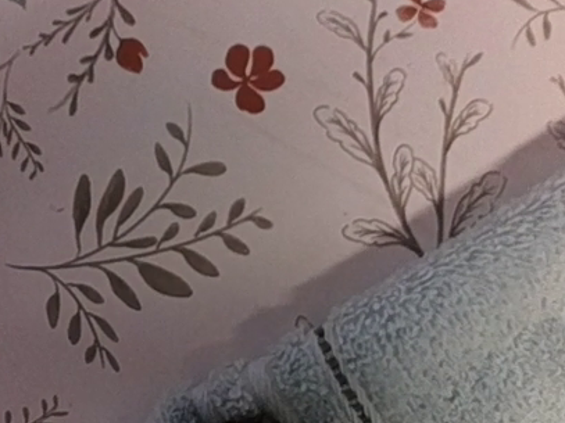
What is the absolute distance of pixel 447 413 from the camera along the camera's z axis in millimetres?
88

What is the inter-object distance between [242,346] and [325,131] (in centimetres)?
5.1

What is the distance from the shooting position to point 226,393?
99 millimetres

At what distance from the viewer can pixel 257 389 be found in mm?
98

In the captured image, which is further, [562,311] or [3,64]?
[3,64]

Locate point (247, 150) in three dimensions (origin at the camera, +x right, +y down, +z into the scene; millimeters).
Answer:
(-8, -14, 106)

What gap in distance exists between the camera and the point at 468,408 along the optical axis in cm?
8.8

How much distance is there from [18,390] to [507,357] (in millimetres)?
119

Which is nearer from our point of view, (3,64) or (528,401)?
(528,401)

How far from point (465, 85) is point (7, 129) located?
11.8 centimetres

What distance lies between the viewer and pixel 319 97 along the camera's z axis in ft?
0.34

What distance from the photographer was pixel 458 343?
9.0 centimetres

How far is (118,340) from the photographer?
4.11 inches

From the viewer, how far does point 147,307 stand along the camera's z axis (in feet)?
0.34

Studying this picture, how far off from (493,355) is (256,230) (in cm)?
5.8

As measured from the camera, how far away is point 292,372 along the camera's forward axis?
0.10 m

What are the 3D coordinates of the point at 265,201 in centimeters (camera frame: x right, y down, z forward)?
(-0.4, -0.2, 10.4)

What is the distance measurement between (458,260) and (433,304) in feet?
0.03

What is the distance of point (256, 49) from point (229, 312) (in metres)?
0.06

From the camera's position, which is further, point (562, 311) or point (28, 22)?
point (28, 22)

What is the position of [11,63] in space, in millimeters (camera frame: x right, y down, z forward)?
(-76, -42, 114)
